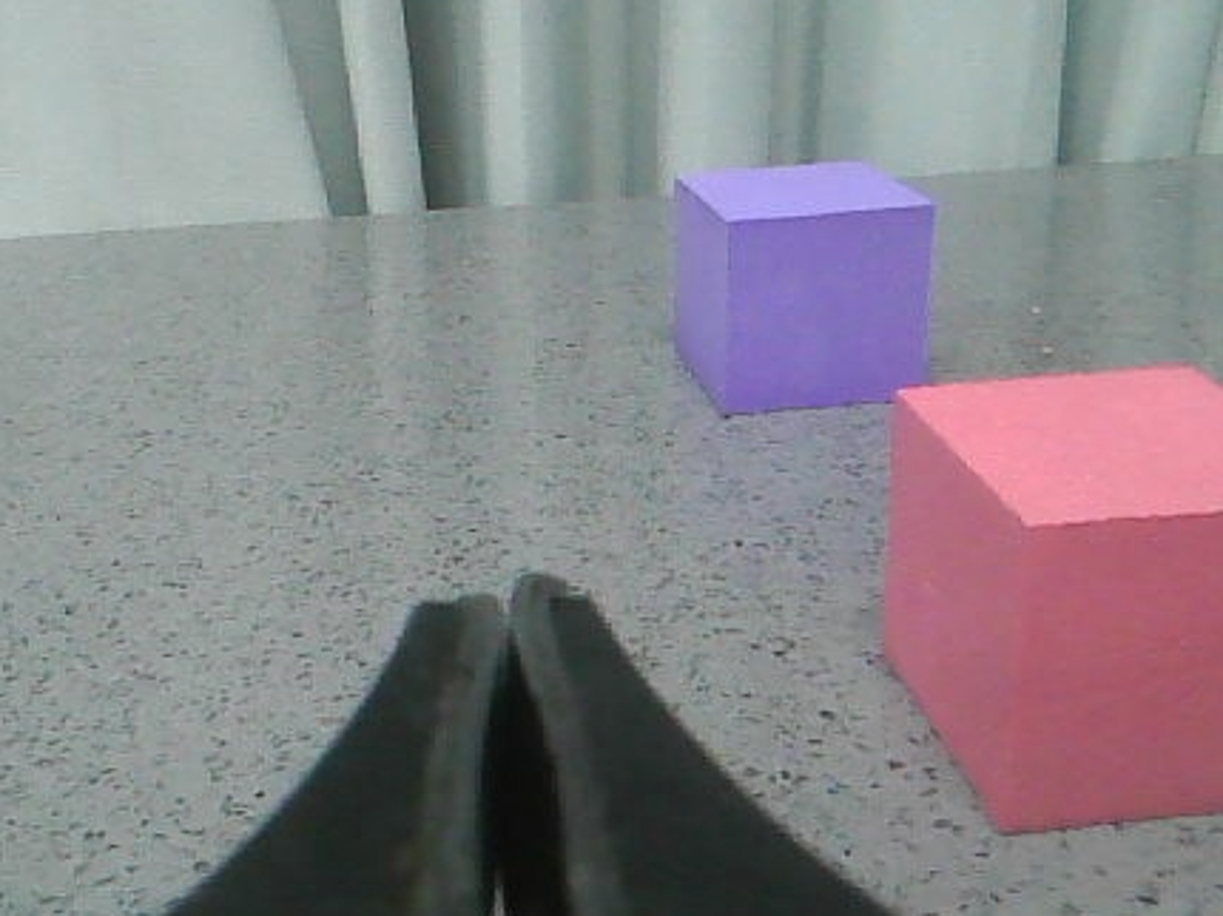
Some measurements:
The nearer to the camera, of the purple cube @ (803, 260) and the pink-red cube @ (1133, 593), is the pink-red cube.
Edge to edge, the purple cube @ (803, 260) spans 0.08 m.
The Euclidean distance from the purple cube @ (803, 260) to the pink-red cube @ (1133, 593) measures 0.19 m.
